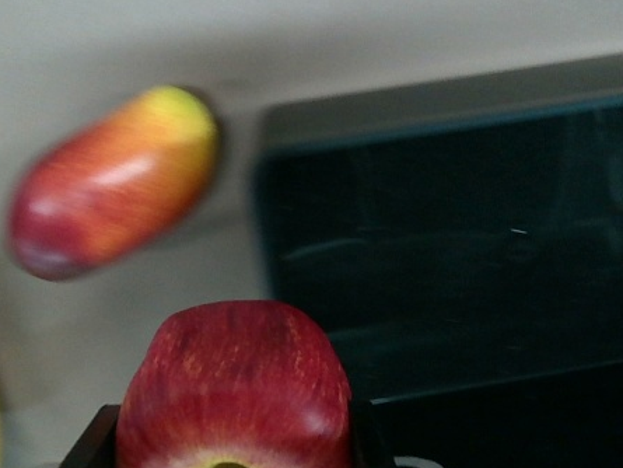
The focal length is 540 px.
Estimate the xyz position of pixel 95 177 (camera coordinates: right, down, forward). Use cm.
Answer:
(-9.7, -2.6, 23.7)

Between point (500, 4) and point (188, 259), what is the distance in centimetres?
22.1

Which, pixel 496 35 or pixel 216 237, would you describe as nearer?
pixel 496 35

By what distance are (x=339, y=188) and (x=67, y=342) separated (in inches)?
7.79

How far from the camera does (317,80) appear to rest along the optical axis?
287mm

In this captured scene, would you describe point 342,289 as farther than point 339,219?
Yes

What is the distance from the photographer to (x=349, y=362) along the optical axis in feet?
1.231

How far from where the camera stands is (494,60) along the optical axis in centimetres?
29.7

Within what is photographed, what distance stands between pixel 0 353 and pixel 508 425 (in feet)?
1.100

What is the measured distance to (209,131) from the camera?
0.255 m

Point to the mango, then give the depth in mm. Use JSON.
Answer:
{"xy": [112, 185], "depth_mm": 239}

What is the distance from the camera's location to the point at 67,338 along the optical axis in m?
0.336

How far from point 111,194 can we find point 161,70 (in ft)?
0.245

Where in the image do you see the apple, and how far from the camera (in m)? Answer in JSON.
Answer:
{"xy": [234, 426], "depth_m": 0.127}

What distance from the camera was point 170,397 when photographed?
129 mm

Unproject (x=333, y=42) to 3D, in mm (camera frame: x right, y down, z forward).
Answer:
(11, -99, 279)

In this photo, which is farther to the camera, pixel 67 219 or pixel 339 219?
pixel 339 219

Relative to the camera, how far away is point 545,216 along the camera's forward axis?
345 millimetres

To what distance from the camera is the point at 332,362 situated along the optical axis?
15.5cm
